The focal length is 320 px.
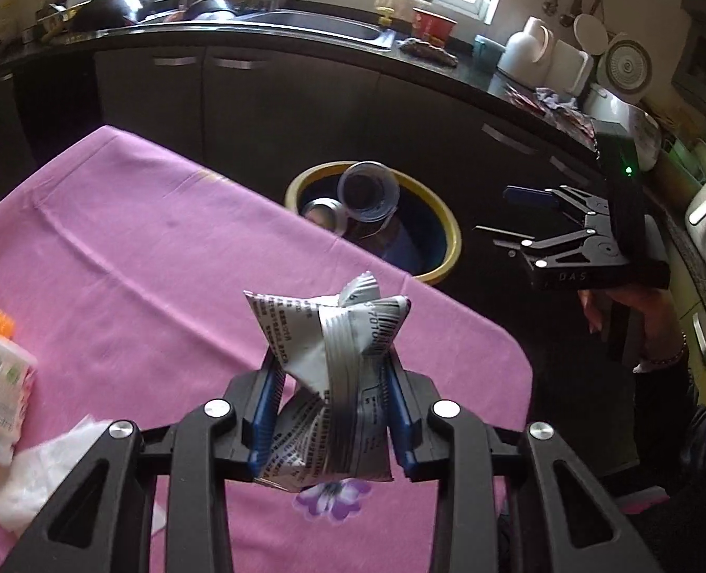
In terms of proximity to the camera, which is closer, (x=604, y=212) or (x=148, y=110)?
(x=604, y=212)

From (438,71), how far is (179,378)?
65.1 cm

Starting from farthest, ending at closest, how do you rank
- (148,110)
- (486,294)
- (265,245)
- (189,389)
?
1. (486,294)
2. (148,110)
3. (265,245)
4. (189,389)

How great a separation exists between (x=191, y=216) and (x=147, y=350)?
0.14 m

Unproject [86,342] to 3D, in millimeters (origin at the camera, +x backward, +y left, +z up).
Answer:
(-172, 191, -44)

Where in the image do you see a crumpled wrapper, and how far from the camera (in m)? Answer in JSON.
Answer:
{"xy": [334, 345], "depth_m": 0.092}

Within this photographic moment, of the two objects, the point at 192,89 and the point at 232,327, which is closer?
the point at 232,327

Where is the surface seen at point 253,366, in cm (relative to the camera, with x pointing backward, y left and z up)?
(-20.2, 6.5, -5.3)

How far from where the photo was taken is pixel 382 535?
0.15 m

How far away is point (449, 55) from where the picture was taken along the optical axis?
578mm

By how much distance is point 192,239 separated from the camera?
249 mm

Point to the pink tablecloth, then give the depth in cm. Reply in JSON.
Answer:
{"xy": [124, 250], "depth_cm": 22.4}

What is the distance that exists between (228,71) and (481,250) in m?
0.80

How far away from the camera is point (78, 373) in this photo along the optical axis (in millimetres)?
158

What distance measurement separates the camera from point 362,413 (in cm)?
9.3

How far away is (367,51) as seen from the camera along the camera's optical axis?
0.50 m

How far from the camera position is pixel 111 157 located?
0.27m

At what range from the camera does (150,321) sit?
7.81 inches

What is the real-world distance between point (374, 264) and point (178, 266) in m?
0.17
